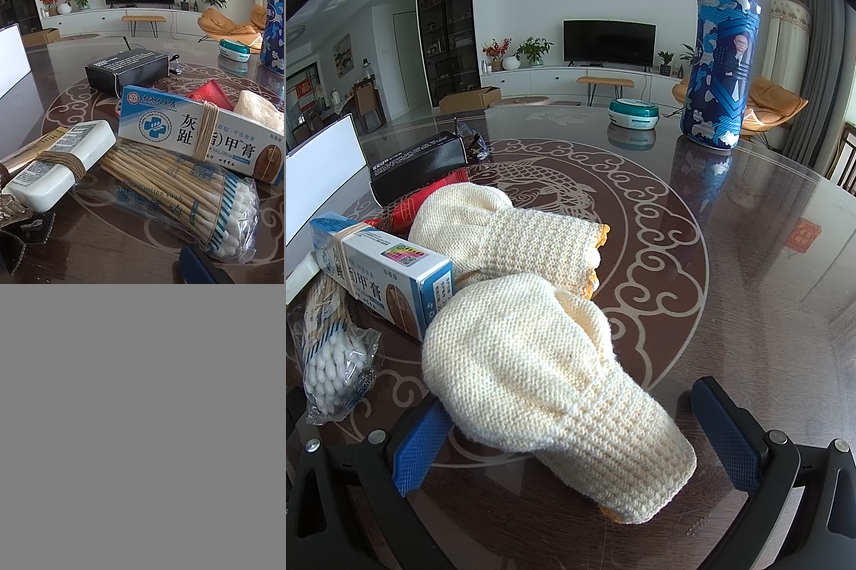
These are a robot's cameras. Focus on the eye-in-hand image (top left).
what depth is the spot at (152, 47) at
44.2cm

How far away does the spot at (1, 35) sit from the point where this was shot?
25.7cm

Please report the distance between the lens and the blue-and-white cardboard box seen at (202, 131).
15.2cm

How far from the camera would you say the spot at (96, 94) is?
26.3cm

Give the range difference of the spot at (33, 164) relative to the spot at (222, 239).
3.8cm

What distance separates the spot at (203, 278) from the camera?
8.1cm

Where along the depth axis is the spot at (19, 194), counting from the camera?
11.3cm

